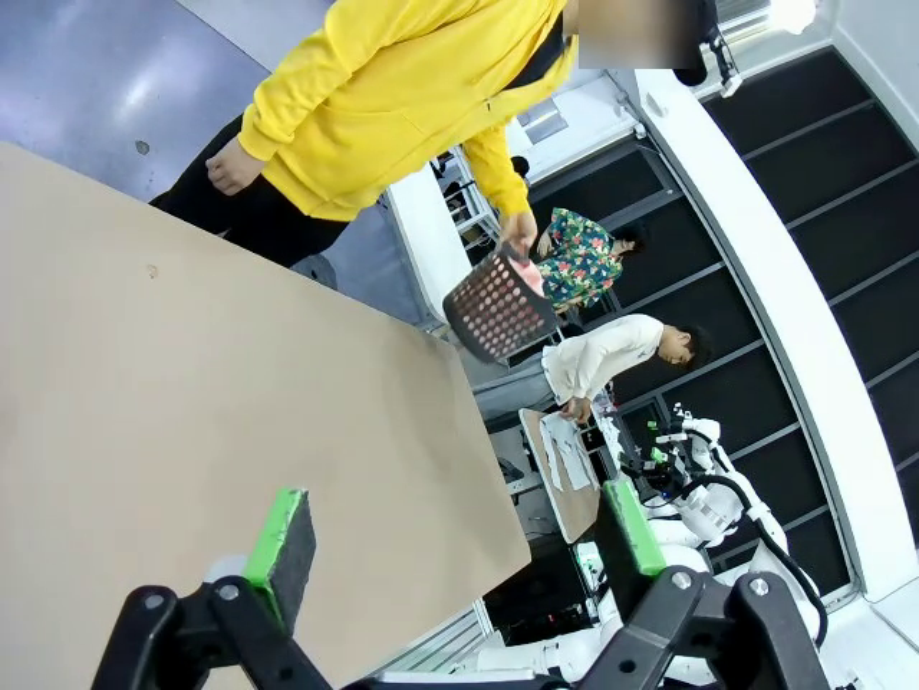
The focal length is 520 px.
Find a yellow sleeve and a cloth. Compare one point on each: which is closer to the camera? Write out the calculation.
Yellow sleeve: at (359, 28), depth ≈ 65.1 cm
Cloth: at (582, 269), depth ≈ 318.2 cm
Depths: 65.1 < 318.2
Answer: yellow sleeve
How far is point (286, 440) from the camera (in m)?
0.625
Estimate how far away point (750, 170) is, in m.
4.284
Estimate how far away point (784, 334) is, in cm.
400.9
